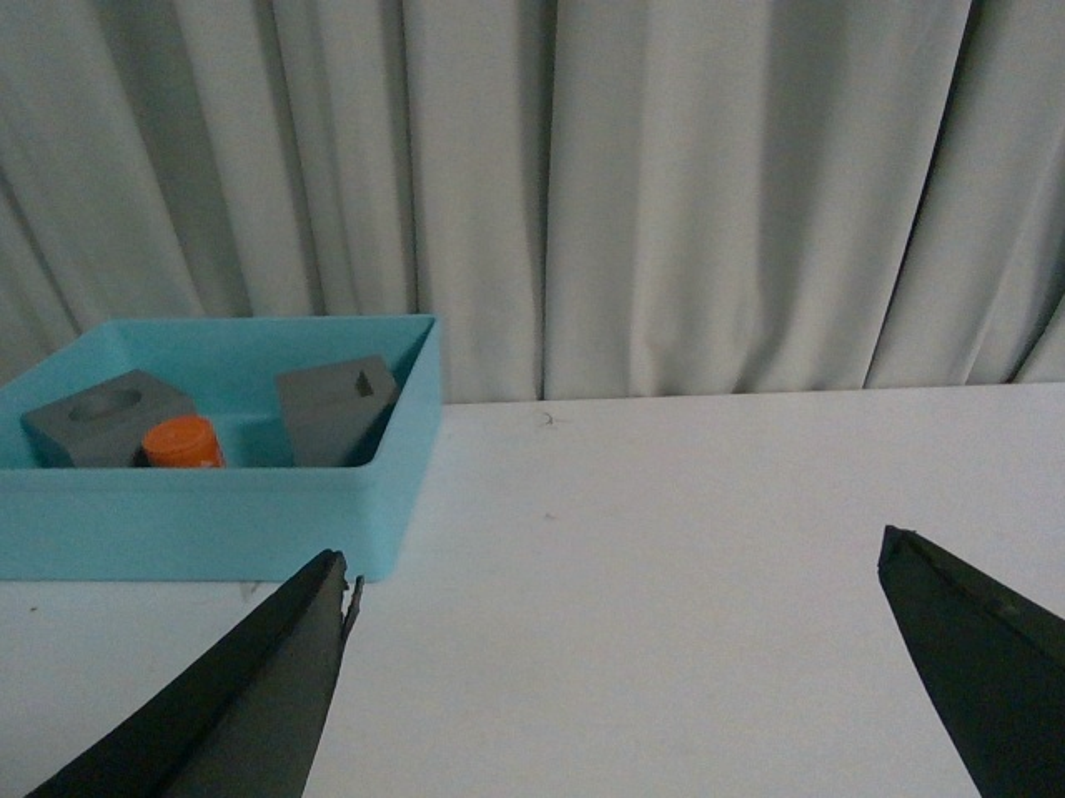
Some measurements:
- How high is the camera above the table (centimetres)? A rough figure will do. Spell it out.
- Thirty-four centimetres
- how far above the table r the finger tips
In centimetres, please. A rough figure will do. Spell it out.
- Twenty-seven centimetres
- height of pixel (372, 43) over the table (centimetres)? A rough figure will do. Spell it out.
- Thirty-two centimetres
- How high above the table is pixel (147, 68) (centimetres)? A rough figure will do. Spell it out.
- Thirty centimetres
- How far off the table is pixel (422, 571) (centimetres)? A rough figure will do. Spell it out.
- Zero centimetres
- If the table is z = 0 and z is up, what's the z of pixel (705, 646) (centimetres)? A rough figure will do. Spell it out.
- Zero centimetres
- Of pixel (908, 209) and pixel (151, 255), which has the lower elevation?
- Pixel (151, 255)
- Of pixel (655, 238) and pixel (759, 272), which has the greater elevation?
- Pixel (655, 238)
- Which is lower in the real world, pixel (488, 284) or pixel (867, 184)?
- Pixel (488, 284)
